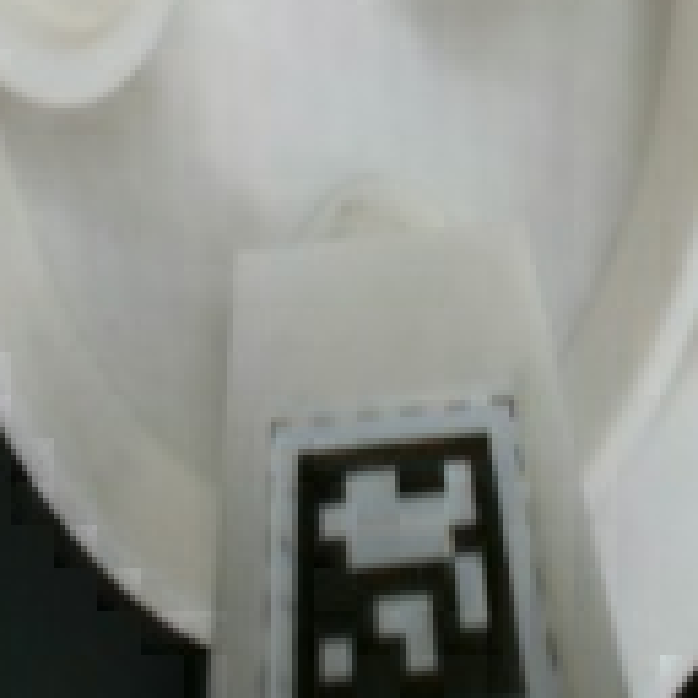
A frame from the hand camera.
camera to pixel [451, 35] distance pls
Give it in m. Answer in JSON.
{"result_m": 0.122}

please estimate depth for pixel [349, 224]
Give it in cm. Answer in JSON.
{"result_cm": 12.5}

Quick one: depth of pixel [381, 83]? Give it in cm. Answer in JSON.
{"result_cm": 12.4}

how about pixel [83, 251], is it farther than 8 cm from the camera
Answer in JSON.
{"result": true}

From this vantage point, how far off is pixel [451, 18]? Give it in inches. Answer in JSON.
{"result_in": 4.8}

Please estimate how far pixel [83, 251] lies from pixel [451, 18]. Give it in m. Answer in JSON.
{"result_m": 0.056}

